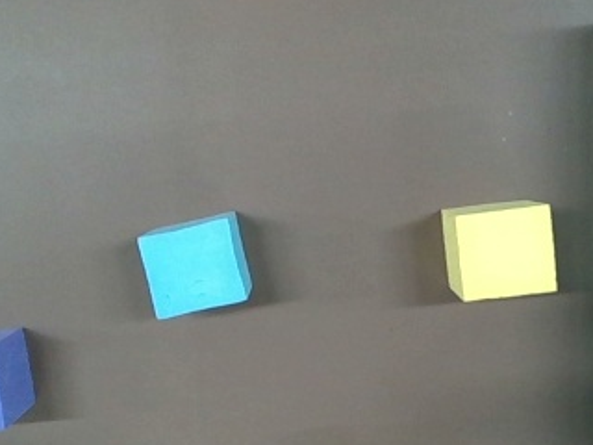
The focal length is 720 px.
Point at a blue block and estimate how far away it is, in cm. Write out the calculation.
Pixel: (197, 269)
Edges: (147, 277), (243, 255)
Size in the image = sqrt((243 - 147)^2 + (277 - 255)^2) = 98 px
Actual size ≈ 6.6 cm
Depth = focal length * actual size / size in the image = 720 * 6.6 / 98 = 48.5 cm
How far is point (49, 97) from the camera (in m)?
0.53
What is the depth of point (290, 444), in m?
0.56
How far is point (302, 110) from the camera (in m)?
0.53
